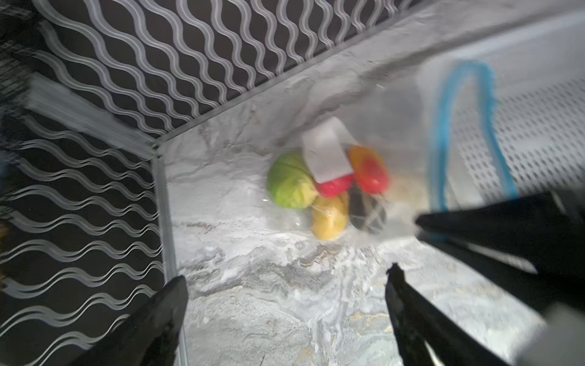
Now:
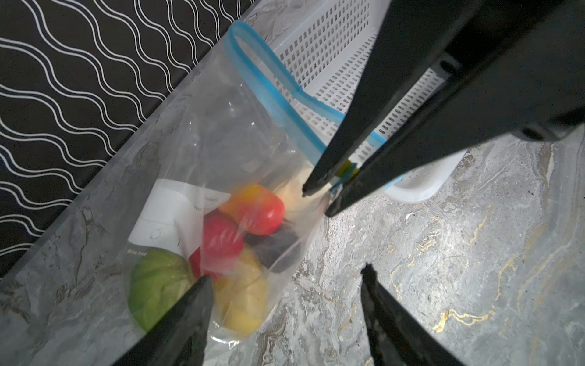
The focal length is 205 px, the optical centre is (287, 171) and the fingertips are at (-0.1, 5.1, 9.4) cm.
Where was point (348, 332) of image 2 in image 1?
[378, 289]
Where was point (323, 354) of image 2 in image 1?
[354, 286]
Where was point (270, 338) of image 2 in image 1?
[325, 251]
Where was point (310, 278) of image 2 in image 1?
[371, 240]
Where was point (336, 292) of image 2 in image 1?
[385, 262]
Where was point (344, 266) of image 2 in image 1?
[402, 252]
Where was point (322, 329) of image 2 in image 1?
[361, 273]
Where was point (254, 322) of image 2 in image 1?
[324, 235]
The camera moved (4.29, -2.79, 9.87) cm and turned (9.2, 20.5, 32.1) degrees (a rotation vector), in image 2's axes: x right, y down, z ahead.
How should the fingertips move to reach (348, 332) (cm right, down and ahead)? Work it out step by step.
Same point in image 1: (378, 289)
Lens distortion: small
Without the rotation = (378, 289) rotated by (-9.2, -20.5, -32.1) degrees = (360, 269)
Shift in y = 269 − 332 = -63 px
Pixels from centre = 269 − 171 = 98 px
Depth = (focal length × move down − pixels from centre × move ahead) / shift = (205 × (-2.79) − 98 × 9.87) / (-63) = (-571.95 − 967.26) / (-63) = -1539.21 / (-63) = 24.4 cm
Right of the camera ≈ 7.3 cm
Down from the camera ≈ 18.0 cm
Offset = (right, down, depth) − fingertips = (7.3, 18.0, 24.4) − (-0.1, 5.1, 9.4) = (7.4, 12.9, 15.0) cm
Between the fingers? no
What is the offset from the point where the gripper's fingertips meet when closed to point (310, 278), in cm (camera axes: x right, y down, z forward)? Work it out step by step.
Same point in image 1: (371, 240)
Lens distortion: small
Without the rotation = (371, 240) rotated by (-9.2, -20.5, -32.1) degrees = (329, 234)
Shift in y = 234 − 278 = -44 px
Pixels from centre = 234 − 171 = 63 px
Depth = (focal length × move down − pixels from centre × move ahead) / shift = (205 × (-2.79) − 63 × 9.87) / (-44) = (-571.95 − 621.81) / (-44) = -1193.76 / (-44) = 27.1 cm
Right of the camera ≈ 3.0 cm
Down from the camera ≈ 13.3 cm
Offset = (right, down, depth) − fingertips = (3.0, 13.3, 27.1) − (-0.1, 5.1, 9.4) = (3.1, 8.2, 17.7) cm
Between the fingers? no
